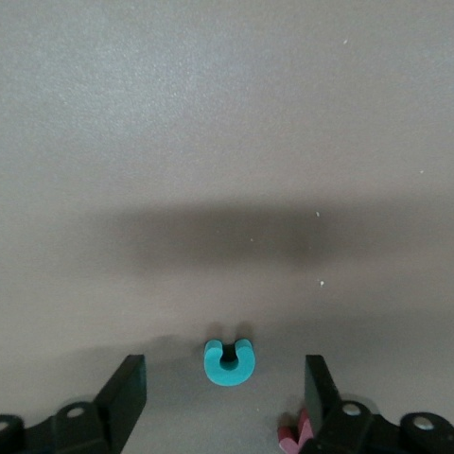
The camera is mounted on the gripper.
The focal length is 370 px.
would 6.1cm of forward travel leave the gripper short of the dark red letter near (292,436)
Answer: No.
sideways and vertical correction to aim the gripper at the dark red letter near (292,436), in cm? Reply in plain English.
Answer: To aim the arm at the dark red letter near (292,436), jog it 3cm right and 5cm down.
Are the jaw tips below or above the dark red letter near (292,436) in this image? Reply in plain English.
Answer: The jaw tips appear above the dark red letter near (292,436) in the image.
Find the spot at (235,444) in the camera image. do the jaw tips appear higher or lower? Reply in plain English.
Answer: The jaw tips are higher in the camera image.
